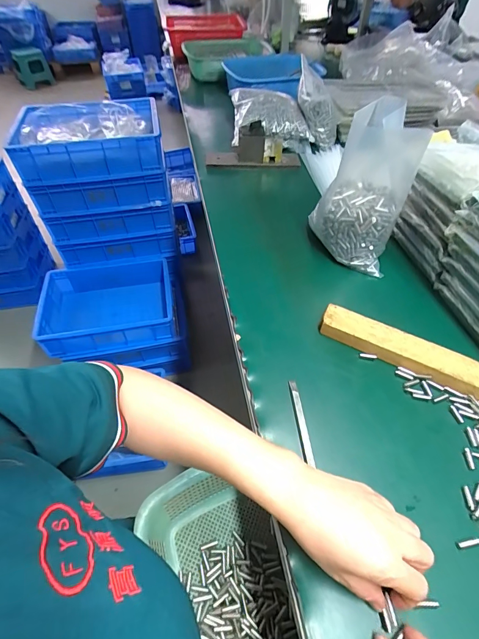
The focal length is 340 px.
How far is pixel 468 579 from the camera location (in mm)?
300

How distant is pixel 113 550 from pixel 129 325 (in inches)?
35.26

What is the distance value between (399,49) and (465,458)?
125.1cm

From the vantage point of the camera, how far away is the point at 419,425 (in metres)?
0.39

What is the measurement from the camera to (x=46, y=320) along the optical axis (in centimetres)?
107.8

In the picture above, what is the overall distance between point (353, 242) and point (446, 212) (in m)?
0.13

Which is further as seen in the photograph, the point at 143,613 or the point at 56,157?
the point at 56,157

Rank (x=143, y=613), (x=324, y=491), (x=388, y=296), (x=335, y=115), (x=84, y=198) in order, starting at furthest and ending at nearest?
(x=84, y=198), (x=335, y=115), (x=388, y=296), (x=324, y=491), (x=143, y=613)

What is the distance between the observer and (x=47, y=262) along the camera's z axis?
157.8 centimetres

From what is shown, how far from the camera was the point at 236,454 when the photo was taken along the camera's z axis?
291mm

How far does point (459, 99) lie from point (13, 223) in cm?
148.9

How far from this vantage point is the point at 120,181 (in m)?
1.02

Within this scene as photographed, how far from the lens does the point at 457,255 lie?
1.537 ft

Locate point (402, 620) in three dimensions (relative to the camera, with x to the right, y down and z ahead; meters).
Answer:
(0.134, 0.247, 0.283)

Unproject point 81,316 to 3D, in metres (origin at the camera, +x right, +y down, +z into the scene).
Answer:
(-0.581, -0.010, 1.268)

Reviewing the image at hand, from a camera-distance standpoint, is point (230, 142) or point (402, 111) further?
point (230, 142)

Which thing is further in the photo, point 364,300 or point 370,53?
point 370,53

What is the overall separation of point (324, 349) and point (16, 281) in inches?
54.64

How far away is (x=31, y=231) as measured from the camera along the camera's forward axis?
4.772ft

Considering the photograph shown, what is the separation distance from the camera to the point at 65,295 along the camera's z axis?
123.0 cm

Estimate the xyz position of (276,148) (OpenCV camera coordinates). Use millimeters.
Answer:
(80, -373, 749)

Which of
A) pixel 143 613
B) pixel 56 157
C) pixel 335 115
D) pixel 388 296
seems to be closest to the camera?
pixel 143 613

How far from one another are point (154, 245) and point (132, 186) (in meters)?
0.22
